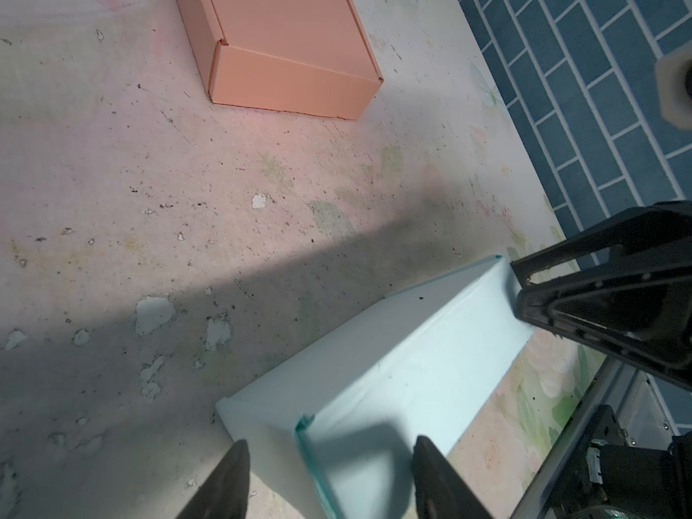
distance camera point (645,385)
A. 20.0 cm
B. 53.2 cm
C. 32.6 cm
Answer: B. 53.2 cm
Which one's nearer, the raised end wall seen at (306,431) or point (591,45)?
A. the raised end wall seen at (306,431)
B. point (591,45)
Answer: A. the raised end wall seen at (306,431)
is point (557,103) further away than 47 cm from cam
A. Yes
B. No
Answer: A. Yes
Estimate the distance from the camera to point (673,175).
A. 34.2 cm
B. 71.7 cm
C. 103.8 cm
D. 49.5 cm
Answer: D. 49.5 cm
Distance of point (261,26) from the lens?
A. 44.8 cm
B. 21.5 cm
Answer: B. 21.5 cm
How far apart, point to point, are point (261,26) and the raised end wall seen at (306,431)?
A. 80.7 cm
B. 44.6 cm
C. 24.6 cm
Answer: C. 24.6 cm
